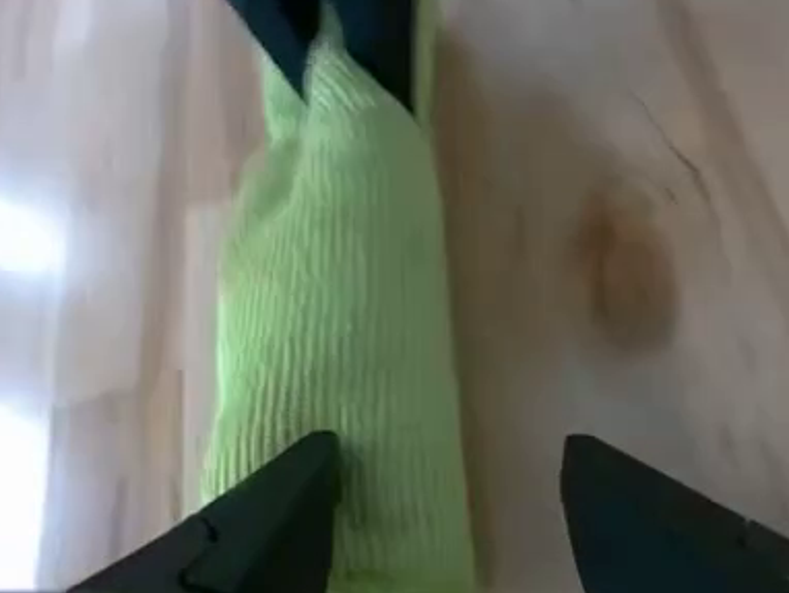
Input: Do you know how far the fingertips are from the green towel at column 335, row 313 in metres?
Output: The gap is 0.035 metres.
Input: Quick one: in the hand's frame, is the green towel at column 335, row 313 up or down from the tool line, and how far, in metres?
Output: It's 0.022 metres up in the gripper's frame.
